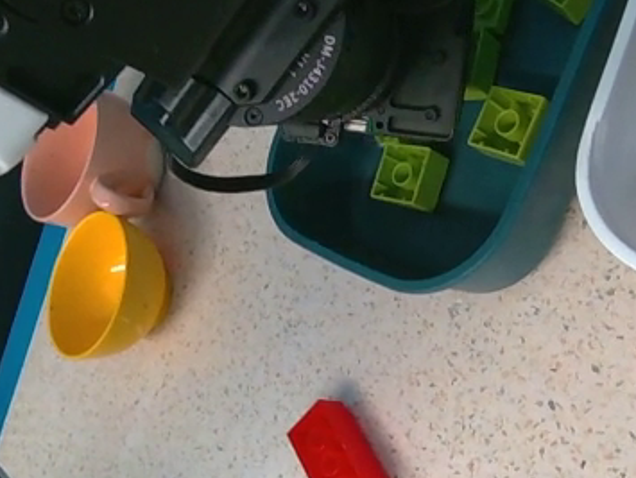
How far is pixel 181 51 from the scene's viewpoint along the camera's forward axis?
0.537ft

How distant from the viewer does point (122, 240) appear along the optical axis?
1.653 ft

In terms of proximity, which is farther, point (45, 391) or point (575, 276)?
point (45, 391)

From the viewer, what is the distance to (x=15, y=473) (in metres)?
0.652

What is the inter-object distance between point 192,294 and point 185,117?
0.354m

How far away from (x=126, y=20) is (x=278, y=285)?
319 millimetres

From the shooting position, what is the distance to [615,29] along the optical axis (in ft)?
0.929

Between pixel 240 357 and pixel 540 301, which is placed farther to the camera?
pixel 240 357

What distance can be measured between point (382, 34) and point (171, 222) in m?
0.384

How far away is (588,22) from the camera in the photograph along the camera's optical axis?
0.897 feet

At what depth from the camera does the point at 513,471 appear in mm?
319

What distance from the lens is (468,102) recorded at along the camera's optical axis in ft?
1.260

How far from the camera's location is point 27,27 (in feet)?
0.487

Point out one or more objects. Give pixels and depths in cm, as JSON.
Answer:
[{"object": "red brick", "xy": [341, 464], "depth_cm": 36.4}]

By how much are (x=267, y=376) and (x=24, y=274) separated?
41.7 cm

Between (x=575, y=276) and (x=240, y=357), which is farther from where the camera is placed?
(x=240, y=357)

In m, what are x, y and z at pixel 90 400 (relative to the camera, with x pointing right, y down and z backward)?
(-0.189, 0.135, -0.590)

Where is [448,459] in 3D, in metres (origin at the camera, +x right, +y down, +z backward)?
(0.066, 0.111, -0.345)
